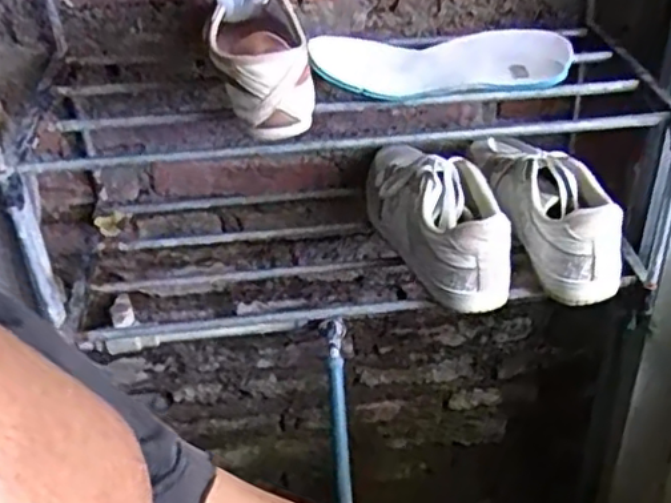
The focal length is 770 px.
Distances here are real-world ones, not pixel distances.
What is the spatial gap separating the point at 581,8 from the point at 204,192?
472 millimetres

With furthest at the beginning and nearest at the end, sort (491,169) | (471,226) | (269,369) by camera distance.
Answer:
(269,369) → (491,169) → (471,226)

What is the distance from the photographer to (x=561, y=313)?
103.3 centimetres

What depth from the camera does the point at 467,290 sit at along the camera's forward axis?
687 mm

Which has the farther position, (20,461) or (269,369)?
(269,369)

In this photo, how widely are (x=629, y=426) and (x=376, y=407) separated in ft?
1.21

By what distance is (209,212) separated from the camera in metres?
0.93

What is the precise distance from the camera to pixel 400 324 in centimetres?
104.5

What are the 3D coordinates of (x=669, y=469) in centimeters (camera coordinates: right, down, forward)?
(46.9, 30.6, 102.2)

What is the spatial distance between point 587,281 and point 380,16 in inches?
14.66

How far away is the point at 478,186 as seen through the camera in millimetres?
736

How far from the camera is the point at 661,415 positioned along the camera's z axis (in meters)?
1.01

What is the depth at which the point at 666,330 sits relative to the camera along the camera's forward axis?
93.7 cm

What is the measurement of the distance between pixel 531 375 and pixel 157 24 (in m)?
0.70

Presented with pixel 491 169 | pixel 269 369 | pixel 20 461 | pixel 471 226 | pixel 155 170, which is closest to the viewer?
pixel 20 461

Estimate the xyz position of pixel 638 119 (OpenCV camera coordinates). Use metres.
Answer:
(0.264, -0.115, 0.652)

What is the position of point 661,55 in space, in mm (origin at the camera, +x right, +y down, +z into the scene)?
(384, -231, 886)

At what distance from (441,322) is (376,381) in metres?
0.13

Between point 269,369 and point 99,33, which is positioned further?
point 269,369

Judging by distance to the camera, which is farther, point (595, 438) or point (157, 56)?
point (595, 438)

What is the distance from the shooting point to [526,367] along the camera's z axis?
1118 mm

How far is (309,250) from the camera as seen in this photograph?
97.6 cm

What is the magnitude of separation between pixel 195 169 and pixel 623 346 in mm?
603
